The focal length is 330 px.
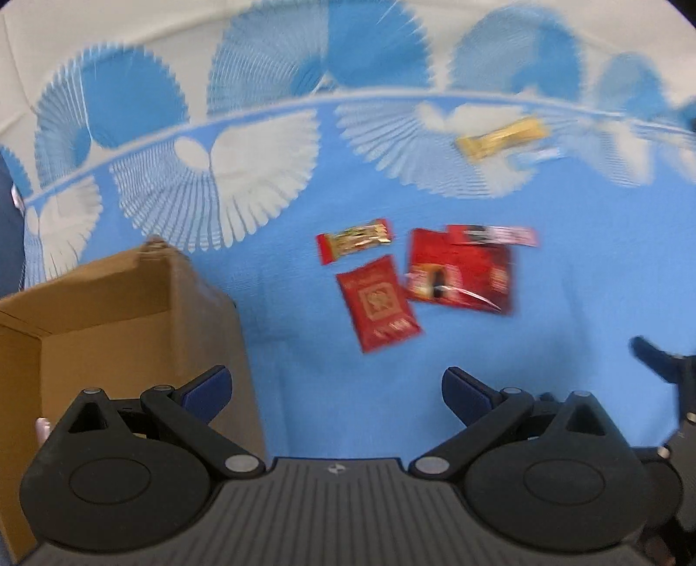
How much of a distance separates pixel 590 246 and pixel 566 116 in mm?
228

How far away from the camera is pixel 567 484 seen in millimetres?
44

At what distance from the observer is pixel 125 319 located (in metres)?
0.27

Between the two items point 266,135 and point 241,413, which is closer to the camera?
point 241,413

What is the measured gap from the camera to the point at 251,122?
329mm

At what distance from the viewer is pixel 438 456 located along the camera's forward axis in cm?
6.1

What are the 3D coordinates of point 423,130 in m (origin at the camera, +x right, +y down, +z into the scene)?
(0.099, -0.191, 0.344)

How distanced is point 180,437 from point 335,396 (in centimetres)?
21.1

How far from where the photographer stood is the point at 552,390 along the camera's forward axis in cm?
24.8

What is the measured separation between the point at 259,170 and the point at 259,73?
117mm

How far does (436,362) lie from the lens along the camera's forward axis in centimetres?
27.0

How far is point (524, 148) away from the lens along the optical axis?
13.07 inches

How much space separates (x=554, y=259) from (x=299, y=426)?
1.001 ft

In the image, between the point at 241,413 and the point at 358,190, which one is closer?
the point at 241,413

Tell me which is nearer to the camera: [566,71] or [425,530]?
[425,530]

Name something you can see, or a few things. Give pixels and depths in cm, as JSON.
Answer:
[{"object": "thin red stick", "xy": [494, 235], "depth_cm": 30.2}, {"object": "small red sachet", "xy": [379, 303], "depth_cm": 28.8}, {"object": "cardboard box", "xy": [113, 314], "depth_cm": 24.8}, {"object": "yellow bar", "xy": [500, 138], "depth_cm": 31.1}, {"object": "short red bar", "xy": [355, 240], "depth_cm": 30.9}, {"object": "larger red packet", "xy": [459, 274], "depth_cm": 29.0}]

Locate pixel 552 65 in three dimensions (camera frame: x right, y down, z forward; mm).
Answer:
(306, -325, 303)

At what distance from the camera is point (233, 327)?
0.27 meters
